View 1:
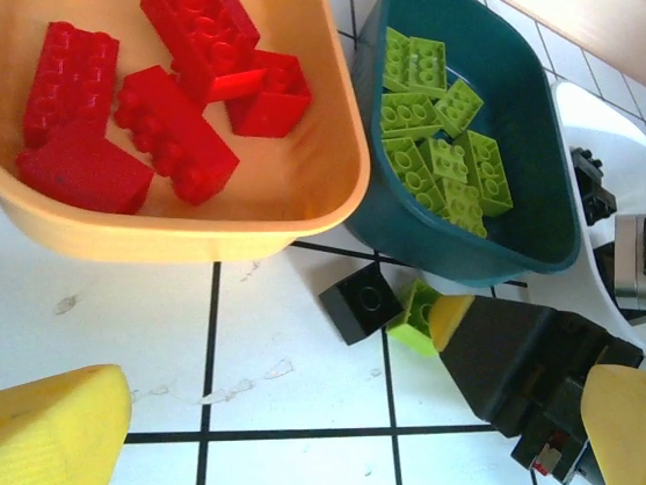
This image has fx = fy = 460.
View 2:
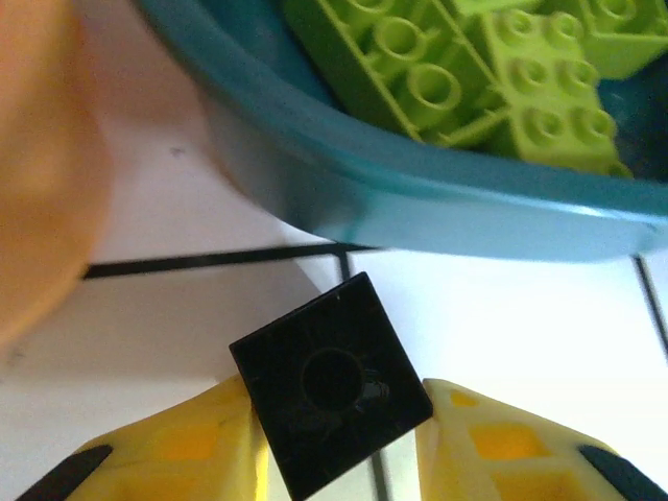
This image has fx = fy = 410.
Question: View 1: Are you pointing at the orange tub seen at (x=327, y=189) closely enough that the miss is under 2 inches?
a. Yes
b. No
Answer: a

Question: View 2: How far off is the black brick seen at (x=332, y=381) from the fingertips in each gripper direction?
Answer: 0.1 inches to the left; 0.6 inches up; 0.3 inches back.

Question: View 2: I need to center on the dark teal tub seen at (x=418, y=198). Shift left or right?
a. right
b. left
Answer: a

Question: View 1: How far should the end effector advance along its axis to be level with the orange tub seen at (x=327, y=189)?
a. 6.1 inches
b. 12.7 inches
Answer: a

